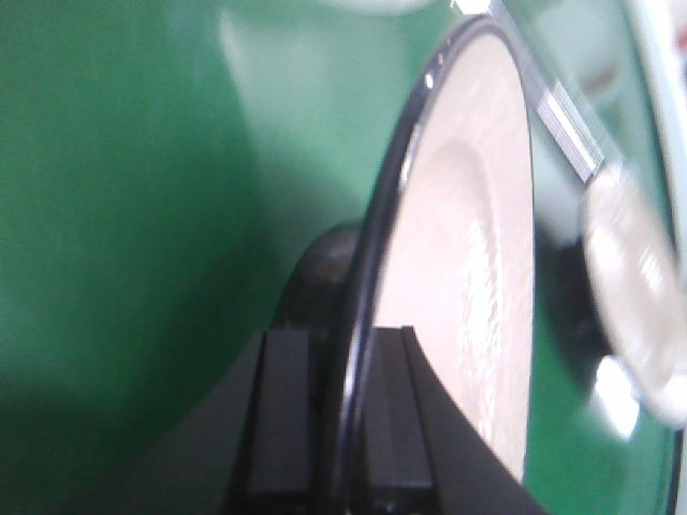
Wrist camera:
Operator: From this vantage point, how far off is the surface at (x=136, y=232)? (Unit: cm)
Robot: 21.6
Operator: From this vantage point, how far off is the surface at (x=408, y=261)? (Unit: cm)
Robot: 17.9
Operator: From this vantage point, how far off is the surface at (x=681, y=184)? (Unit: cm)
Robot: 80.0
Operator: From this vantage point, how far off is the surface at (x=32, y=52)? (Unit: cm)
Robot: 21.5
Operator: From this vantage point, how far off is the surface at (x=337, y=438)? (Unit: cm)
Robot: 7.7
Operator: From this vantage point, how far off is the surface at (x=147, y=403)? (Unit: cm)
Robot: 19.8
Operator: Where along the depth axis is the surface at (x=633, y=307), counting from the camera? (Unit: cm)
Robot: 50.6
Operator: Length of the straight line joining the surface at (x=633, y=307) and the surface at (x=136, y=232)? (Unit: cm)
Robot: 47.2
